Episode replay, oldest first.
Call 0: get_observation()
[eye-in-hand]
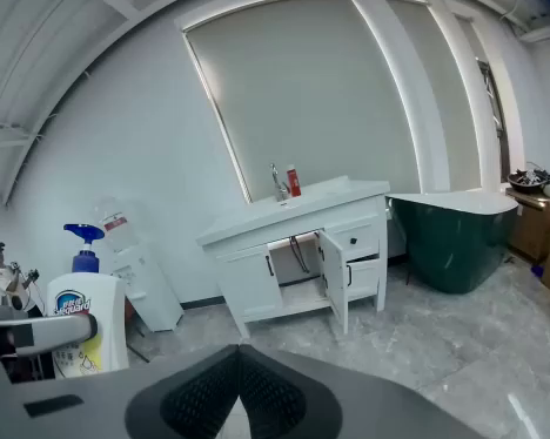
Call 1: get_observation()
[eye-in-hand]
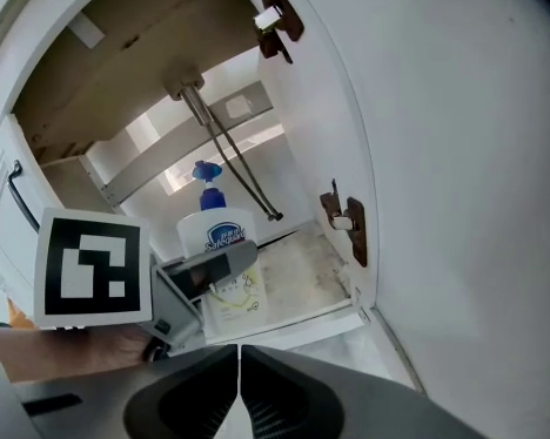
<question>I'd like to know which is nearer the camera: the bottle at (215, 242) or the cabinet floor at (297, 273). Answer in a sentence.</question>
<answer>The bottle is in front.</answer>
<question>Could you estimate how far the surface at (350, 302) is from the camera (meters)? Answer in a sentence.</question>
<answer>The camera is 0.2m from the surface at (350, 302).</answer>
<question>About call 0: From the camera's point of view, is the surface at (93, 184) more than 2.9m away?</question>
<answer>No.</answer>
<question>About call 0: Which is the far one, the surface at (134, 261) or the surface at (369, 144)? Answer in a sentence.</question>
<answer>My answer is the surface at (369, 144).</answer>
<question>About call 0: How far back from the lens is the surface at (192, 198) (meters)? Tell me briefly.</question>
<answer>About 1.4m.</answer>
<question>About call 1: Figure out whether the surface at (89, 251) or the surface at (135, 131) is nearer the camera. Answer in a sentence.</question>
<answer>The surface at (89, 251) sits closer.</answer>
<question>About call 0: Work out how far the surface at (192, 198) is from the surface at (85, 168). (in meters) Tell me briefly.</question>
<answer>Roughly 1.3m in a straight line.</answer>
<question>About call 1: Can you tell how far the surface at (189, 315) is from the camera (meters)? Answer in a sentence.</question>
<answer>Its depth is about 0.1m.</answer>
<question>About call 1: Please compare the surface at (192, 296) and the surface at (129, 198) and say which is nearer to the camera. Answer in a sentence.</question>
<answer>The surface at (192, 296) is nearer.</answer>
